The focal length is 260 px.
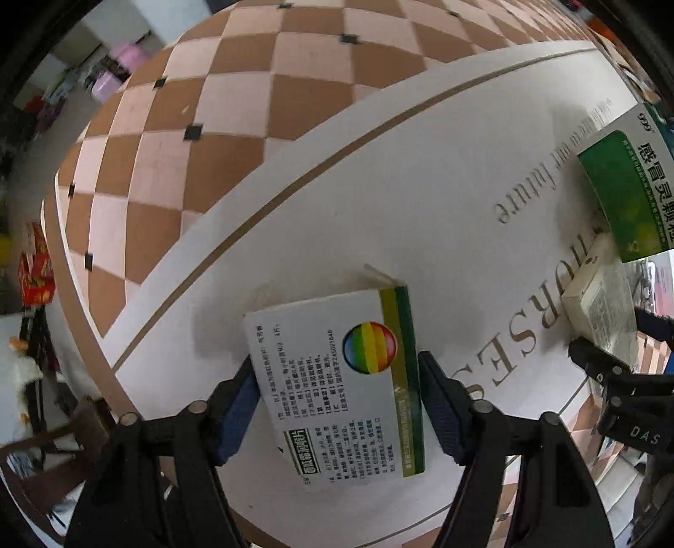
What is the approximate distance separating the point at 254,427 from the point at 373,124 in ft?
0.71

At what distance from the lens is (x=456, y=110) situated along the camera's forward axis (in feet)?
0.44

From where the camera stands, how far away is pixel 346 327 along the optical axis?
12.6cm

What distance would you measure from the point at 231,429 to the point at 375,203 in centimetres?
13.8

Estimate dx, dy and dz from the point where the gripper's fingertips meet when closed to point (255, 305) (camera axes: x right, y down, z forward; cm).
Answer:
(-5.1, -2.2, 2.1)

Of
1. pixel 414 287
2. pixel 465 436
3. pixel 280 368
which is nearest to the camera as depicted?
pixel 465 436

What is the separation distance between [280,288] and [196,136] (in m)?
0.12

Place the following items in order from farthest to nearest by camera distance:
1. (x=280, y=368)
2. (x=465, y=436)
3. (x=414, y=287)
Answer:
(x=414, y=287)
(x=280, y=368)
(x=465, y=436)

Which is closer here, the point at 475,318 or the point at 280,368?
the point at 280,368

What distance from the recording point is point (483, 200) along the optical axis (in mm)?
145

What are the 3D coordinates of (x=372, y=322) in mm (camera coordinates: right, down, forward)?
(16, 18, 126)

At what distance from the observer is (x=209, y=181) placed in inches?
5.45

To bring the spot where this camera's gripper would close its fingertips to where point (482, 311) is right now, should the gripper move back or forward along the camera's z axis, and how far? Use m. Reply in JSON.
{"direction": "forward", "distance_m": 0.026}

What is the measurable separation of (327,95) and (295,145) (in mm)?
44

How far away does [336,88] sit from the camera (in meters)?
0.14

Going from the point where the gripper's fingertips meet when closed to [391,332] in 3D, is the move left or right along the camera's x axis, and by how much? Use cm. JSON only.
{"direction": "right", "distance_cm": 2.6}

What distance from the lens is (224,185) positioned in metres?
0.14

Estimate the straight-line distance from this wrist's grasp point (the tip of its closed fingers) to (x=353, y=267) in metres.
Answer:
0.05

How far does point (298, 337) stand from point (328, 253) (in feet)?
0.17

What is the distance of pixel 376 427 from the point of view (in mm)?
129

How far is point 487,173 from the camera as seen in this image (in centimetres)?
14.0

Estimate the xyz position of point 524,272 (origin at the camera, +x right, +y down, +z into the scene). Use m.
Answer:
(0.130, -0.009, 0.149)

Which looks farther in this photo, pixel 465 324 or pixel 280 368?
pixel 465 324

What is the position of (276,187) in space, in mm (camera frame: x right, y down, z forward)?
(-37, -56, 139)

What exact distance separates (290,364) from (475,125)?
193mm

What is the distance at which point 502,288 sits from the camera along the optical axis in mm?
152
